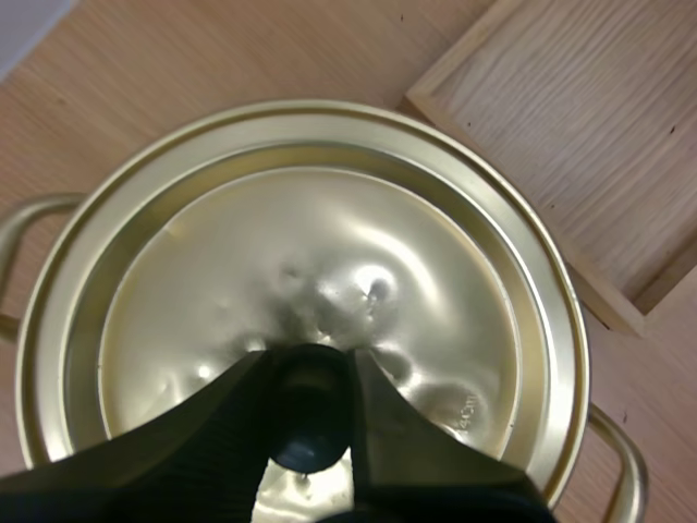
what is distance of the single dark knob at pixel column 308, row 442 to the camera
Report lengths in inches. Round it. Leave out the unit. 5
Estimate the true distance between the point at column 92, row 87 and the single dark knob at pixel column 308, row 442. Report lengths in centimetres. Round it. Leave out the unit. 20
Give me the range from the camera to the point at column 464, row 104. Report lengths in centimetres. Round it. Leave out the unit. 20
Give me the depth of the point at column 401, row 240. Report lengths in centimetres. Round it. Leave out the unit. 14
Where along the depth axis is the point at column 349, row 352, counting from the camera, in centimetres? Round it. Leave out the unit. 14
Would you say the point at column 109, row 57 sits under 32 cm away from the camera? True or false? True
